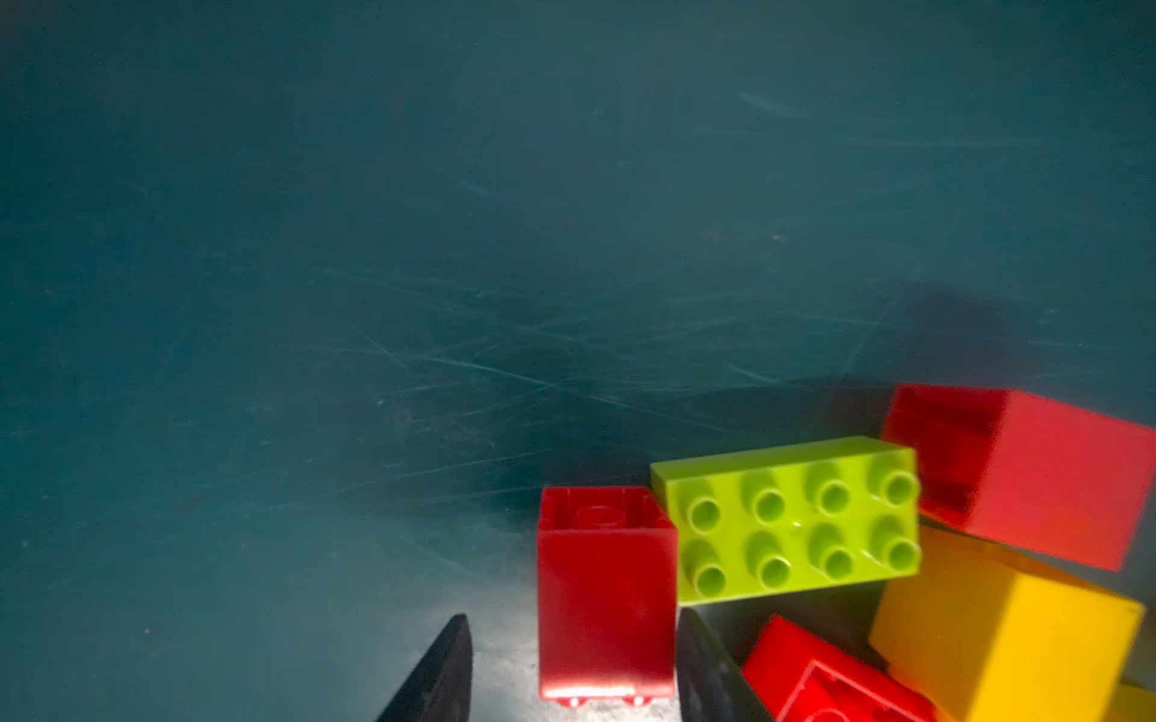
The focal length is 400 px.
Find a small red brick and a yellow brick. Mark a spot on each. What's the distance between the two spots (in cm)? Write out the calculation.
Small red brick: pixel (604, 600), depth ≈ 8.9 cm
Yellow brick: pixel (1001, 638), depth ≈ 9.3 cm
Gap in the image plane ≈ 9.3 cm
Depth gap = 9.3 − 8.9 = 0.4 cm
Distance = √(gap in the image plane² + depth gap²) = √(9.3² + 0.4²) = 9.3 cm
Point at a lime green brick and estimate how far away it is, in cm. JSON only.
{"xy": [794, 518], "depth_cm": 10.3}
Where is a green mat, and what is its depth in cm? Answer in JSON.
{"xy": [438, 251], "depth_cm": 11.2}
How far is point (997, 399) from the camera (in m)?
0.094
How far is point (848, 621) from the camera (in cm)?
12.5
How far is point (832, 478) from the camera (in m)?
0.100
